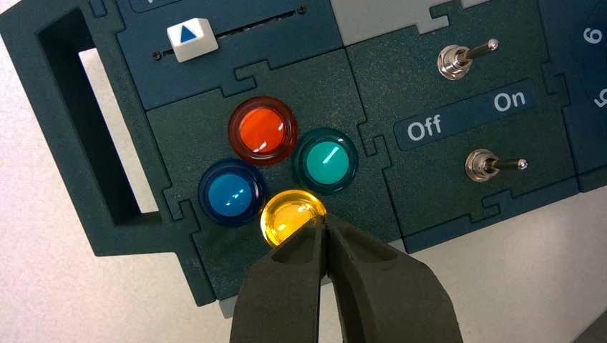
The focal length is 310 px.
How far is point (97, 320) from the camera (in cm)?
24.0
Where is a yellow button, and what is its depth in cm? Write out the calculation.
Position in the image: (290, 214)
Endpoints: (262, 230), (314, 195)
Span in the image = sqrt((314 - 262)**2 + (230 - 195)**2) = 63 px
Real span ~ 3.1 cm
Depth = focal length * real span / span in the image = 310 * 3.1 / 63 = 15.3 cm
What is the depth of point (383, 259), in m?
0.091
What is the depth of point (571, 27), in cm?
15.5
